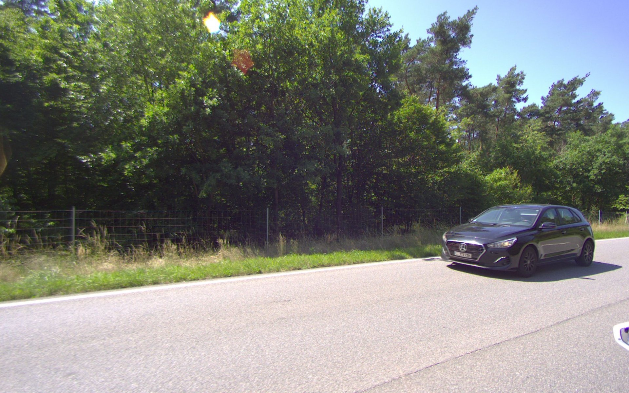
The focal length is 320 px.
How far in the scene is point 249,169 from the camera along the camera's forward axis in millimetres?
12514

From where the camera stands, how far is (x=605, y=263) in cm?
790

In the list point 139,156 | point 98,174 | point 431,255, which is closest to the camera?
point 431,255

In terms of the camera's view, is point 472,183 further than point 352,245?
Yes

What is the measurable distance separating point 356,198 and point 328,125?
1532 cm

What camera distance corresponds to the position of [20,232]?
1076cm

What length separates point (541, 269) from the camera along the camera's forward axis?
279 inches

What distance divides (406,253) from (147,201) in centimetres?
1068

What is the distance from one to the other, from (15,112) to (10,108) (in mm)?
1838

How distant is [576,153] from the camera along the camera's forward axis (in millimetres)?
36774

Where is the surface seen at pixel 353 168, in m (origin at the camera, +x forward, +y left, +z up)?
(23.01, -2.59, 2.08)

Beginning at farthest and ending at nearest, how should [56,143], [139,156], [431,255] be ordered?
[56,143]
[139,156]
[431,255]

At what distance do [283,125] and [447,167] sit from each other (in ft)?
45.3

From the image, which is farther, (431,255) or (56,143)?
(56,143)

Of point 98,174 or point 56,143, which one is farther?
point 98,174

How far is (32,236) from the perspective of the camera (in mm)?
11384

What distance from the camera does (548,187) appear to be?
39.9 m

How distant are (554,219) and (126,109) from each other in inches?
529

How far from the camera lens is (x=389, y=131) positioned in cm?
2114

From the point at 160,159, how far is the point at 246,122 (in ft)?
14.5

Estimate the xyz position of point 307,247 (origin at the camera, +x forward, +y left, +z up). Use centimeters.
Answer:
(971, 28, -139)

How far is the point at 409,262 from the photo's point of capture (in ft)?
25.1

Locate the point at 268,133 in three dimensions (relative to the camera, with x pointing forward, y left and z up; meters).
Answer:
(11.20, 1.67, 2.17)
